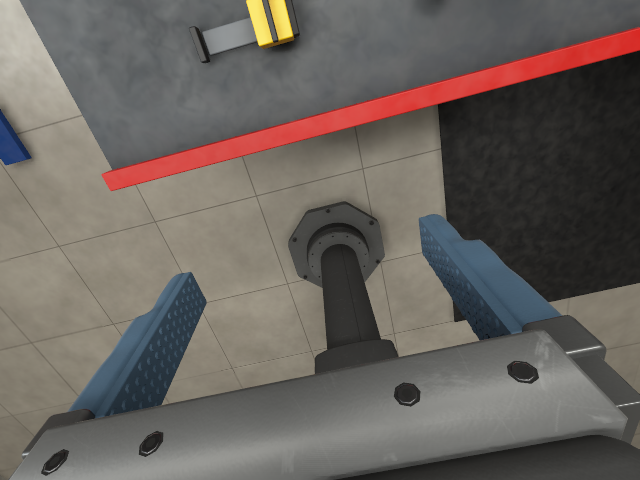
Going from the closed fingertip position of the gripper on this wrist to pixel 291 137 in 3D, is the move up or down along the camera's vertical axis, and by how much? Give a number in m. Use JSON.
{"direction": "up", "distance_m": 0.171}

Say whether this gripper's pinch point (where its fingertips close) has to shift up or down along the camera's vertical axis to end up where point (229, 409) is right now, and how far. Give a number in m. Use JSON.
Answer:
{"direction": "down", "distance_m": 0.024}

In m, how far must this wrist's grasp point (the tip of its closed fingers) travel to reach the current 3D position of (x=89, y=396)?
0.094

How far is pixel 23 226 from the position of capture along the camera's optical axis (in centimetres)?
147.2

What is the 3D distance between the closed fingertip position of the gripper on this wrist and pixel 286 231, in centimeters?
138.7

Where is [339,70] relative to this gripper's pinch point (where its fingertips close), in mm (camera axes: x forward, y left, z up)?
(322, -36, 267)

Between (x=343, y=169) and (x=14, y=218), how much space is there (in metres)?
1.532

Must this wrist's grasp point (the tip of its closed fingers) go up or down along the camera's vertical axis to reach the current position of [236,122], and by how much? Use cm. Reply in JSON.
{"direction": "up", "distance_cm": 19.9}

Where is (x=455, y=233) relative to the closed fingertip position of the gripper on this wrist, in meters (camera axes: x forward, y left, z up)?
(-0.028, -0.061, 0.013)

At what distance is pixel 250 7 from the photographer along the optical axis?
0.402 metres

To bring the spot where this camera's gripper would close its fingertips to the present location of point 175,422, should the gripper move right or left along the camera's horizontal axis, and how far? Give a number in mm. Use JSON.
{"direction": "left", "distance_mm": 23}

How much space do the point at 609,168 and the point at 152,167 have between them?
73.03 inches

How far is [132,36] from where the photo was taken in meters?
0.448

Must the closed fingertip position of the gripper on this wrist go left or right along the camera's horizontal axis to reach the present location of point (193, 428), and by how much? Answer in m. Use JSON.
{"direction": "left", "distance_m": 0.019}

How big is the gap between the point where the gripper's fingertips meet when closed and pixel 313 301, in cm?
160.1

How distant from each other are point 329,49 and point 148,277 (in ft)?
5.036

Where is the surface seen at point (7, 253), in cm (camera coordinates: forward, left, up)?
(152.9, 151.9, -6.6)

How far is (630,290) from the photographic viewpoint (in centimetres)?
176.7

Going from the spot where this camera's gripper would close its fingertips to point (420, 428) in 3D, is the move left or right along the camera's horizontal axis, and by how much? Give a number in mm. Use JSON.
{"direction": "right", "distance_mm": 23}

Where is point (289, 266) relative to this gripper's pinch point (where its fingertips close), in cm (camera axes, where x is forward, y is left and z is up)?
(146.5, 15.0, -12.6)
